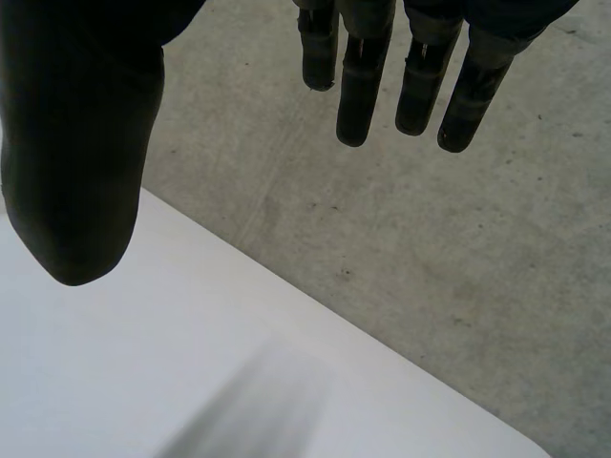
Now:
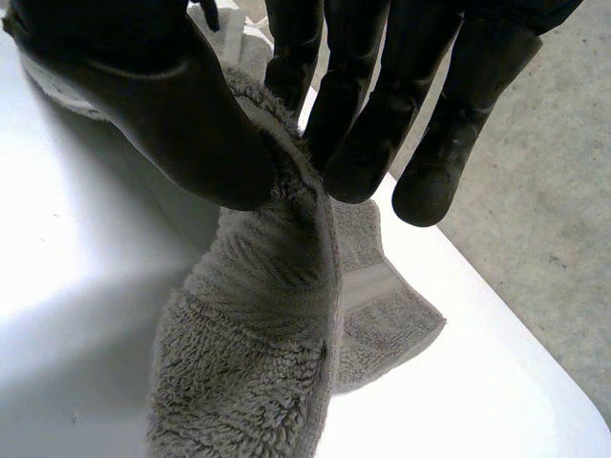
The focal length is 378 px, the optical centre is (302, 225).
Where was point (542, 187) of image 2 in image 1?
[424, 259]
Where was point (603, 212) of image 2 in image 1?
[480, 268]
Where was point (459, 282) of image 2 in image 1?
[382, 380]
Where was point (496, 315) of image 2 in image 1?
[427, 397]
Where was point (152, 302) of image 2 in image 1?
out of view
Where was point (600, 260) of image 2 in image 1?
[494, 311]
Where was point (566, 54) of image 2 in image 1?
[399, 143]
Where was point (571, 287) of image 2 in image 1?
[481, 343]
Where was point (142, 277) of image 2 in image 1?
out of view
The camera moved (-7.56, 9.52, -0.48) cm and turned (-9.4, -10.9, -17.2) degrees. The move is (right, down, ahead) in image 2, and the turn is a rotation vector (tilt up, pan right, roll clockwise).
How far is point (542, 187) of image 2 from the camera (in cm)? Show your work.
Same point in image 1: (424, 259)
Lens distortion: small
Without the rotation = (424, 259) rotated by (9.4, 10.9, 17.2) degrees = (499, 246)
Disparity in y = 246 − 187 = 59 px
Pixels from centre = 246 − 225 = 21 px
Depth = (focal length × move down − pixels from centre × move ahead) / disparity = (378 × 9.52 − 21 × (-0.48)) / 59 = (3598.56 − (-10.08)) / 59 = 3608.64 / 59 = 61.2 cm
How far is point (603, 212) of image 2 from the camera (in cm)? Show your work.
Same point in image 1: (480, 268)
Lens distortion: small
Without the rotation = (480, 268) rotated by (9.4, 10.9, 17.2) degrees = (558, 275)
Disparity in y = 275 − 212 = 63 px
Pixels from centre = 275 − 225 = 50 px
Depth = (focal length × move down − pixels from centre × move ahead) / disparity = (378 × 9.52 − 50 × (-0.48)) / 63 = (3598.56 − (-24)) / 63 = 3622.56 / 63 = 57.5 cm
